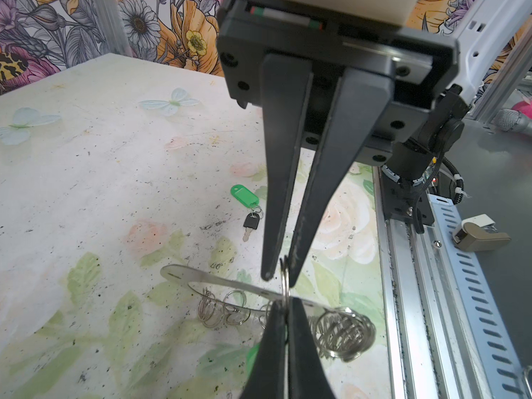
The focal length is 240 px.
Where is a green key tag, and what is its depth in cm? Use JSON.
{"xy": [240, 192], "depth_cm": 35.2}
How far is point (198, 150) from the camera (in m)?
0.41
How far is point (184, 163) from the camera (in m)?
0.38
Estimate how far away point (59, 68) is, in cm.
59.2
